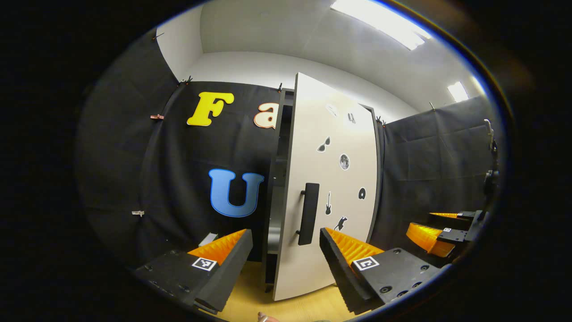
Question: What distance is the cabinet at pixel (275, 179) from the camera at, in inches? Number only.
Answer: 16.3

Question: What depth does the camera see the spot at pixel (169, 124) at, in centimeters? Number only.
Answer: 67.2

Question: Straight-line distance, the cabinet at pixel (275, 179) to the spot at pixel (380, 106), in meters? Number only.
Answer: 1.851

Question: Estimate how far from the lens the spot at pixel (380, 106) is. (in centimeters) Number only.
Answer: 141.2

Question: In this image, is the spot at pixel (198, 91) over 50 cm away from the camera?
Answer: yes

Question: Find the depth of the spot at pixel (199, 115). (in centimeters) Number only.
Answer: 76.1

